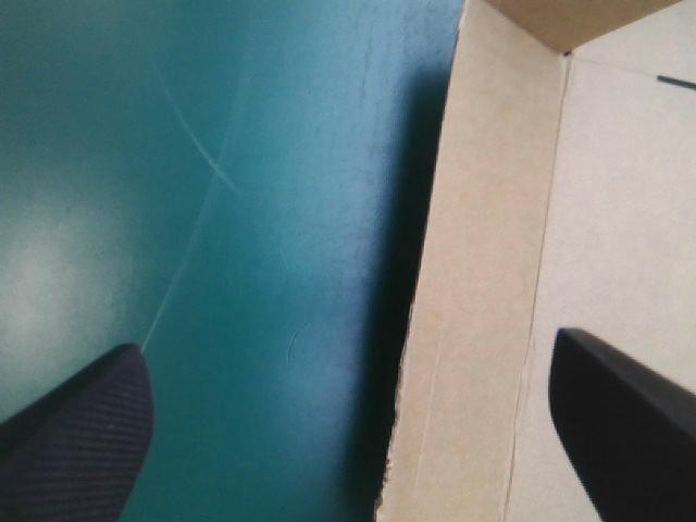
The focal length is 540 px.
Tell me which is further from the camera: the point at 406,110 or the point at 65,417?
the point at 406,110

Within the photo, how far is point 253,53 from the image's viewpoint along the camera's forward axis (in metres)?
0.301

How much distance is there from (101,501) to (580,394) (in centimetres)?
9.2

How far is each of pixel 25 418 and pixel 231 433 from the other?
21.5 cm

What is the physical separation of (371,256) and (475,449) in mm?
123

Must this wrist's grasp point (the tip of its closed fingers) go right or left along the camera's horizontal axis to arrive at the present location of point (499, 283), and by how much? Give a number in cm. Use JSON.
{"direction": "right", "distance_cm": 8.9}

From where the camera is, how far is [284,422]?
0.293 m

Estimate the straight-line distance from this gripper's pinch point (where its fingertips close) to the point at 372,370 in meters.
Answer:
0.187

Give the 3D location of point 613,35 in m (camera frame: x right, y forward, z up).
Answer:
(0.166, 0.334, 0.122)

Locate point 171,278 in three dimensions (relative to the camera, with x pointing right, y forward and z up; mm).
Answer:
(-92, 287, -24)

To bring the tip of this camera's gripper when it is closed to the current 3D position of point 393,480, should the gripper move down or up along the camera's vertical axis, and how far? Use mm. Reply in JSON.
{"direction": "down", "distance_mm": 93}

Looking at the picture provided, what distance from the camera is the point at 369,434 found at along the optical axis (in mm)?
299

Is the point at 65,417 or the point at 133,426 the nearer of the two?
the point at 65,417

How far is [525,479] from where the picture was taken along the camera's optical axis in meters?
0.312

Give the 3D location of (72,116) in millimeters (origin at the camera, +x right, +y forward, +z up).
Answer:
(-142, 285, 62)

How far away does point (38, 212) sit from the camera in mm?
280

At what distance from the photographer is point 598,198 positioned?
32.7cm

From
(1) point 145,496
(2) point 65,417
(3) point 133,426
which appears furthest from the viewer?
(1) point 145,496

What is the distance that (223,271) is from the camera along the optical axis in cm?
29.2

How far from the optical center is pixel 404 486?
0.910ft

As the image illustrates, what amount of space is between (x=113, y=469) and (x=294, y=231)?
0.663 feet

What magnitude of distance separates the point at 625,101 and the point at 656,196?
61 millimetres

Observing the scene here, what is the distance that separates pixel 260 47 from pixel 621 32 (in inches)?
8.70

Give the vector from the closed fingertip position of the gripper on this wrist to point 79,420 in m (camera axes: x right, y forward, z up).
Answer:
(-0.046, -0.029, 0.000)

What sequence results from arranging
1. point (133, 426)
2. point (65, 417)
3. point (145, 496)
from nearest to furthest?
point (65, 417), point (133, 426), point (145, 496)

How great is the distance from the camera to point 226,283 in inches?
11.48

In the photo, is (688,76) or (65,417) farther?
(688,76)
